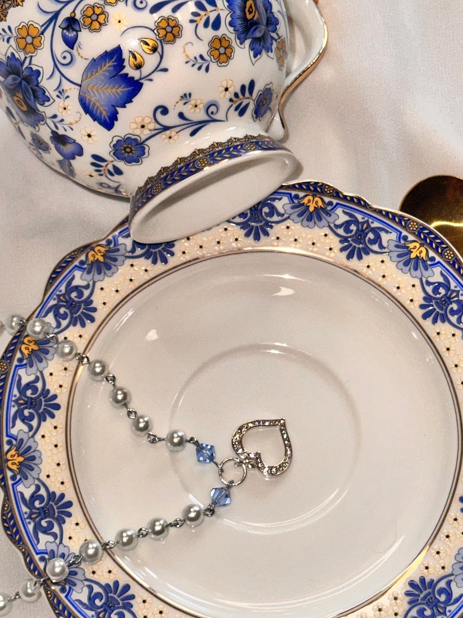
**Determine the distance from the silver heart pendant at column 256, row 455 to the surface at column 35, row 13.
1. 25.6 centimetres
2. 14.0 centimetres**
2.

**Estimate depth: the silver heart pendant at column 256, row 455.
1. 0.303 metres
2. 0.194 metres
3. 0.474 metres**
1.

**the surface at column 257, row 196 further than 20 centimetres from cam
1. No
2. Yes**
2.

